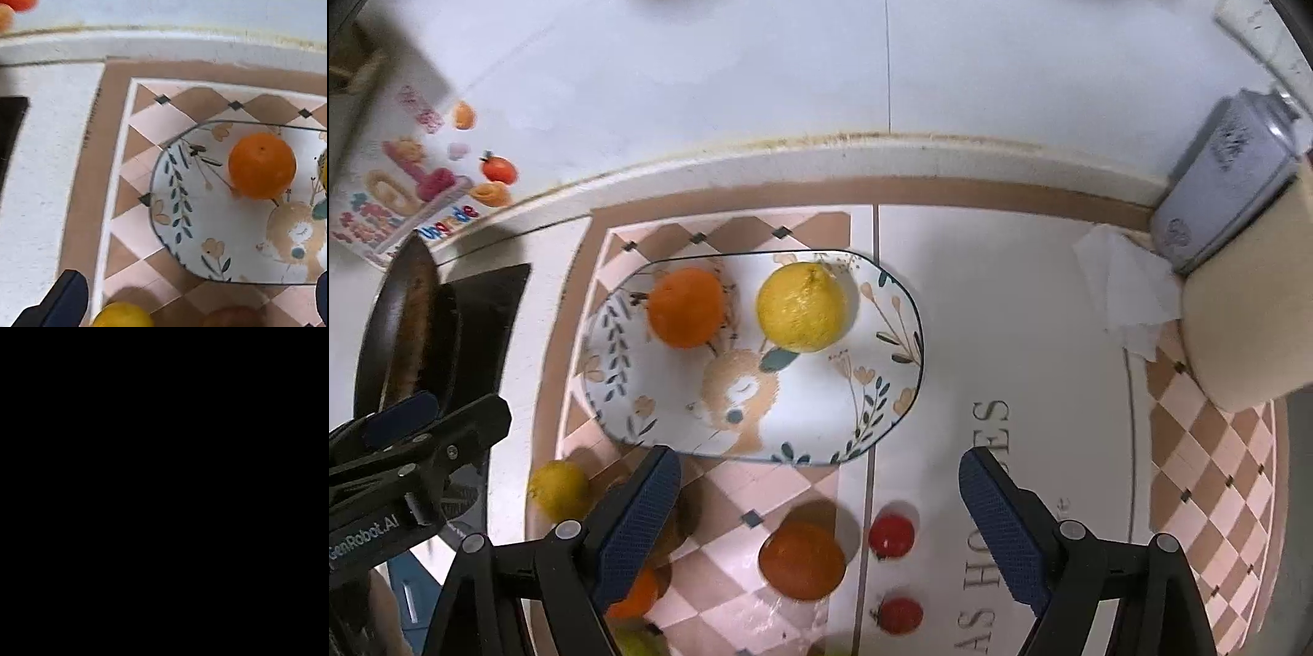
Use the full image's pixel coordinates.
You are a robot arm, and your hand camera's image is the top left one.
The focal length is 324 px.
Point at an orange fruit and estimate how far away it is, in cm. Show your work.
Position in the image: (262, 165)
Opposite edges: (227, 166), (296, 166)
Size in pixels = 296 - 227 = 69 px
True size ≈ 6.2 cm
Distance = focal length * true size / size in pixels = 324 * 6.2 / 69 = 29.1 cm
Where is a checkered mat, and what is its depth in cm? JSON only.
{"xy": [146, 242], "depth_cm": 30.1}
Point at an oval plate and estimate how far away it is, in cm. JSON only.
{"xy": [182, 242], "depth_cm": 28.5}
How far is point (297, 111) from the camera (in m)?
0.357
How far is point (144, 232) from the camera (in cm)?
30.4
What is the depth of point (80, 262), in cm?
29.1
